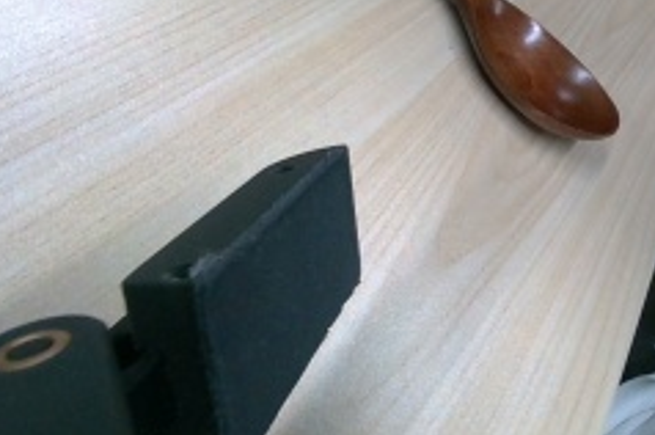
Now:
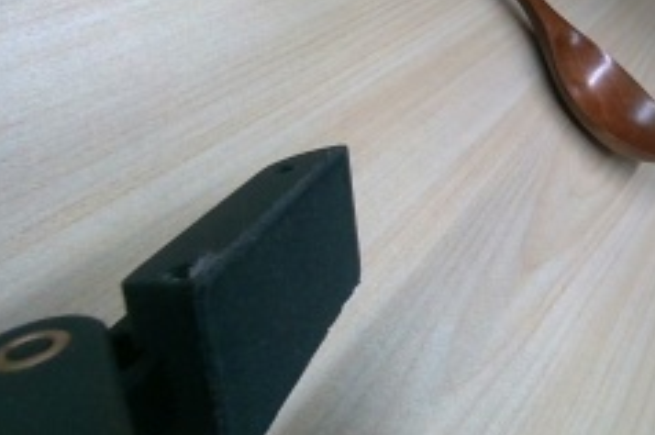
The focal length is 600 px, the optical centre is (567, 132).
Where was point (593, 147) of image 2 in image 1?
[521, 125]
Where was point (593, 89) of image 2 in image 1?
[521, 63]
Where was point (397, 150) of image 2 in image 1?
[287, 138]
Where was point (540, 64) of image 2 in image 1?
[463, 37]
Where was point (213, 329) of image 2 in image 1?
on the gripper
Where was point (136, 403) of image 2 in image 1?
on the gripper
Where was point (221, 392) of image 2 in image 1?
on the gripper
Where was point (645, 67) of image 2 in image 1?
[583, 36]
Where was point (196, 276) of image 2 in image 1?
on the gripper
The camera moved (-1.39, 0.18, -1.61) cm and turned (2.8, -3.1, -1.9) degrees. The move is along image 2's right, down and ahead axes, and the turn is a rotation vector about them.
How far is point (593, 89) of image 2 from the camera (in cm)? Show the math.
Match in image 1: (521, 63)
Lens distortion: small
With the camera's turn undone = (521, 63) rotated by (-2.8, 3.1, 1.9) degrees = (555, 92)
Shift in x = 555 - 593 = -38 px
Pixels from centre = 555 - 567 = -12 px
Depth = (focal length * move right - pixels from centre * move ahead) / shift = (600 * (-1.39) - (-12) * (-1.61)) / (-38) = (-834 - 19.32) / (-38) = -853.32 / (-38) = 22.5 cm
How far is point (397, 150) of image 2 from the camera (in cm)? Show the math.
Match in image 1: (287, 138)
Lens distortion: small
With the camera's turn undone = (287, 138) rotated by (-2.8, 3.1, 1.9) degrees = (325, 158)
Shift in x = 325 - 397 = -72 px
Pixels from centre = 325 - 567 = -242 px
Depth = (focal length * move right - pixels from centre * move ahead) / shift = (600 * (-1.39) - (-242) * (-1.61)) / (-72) = (-834 - 389.62) / (-72) = -1223.62 / (-72) = 17.0 cm
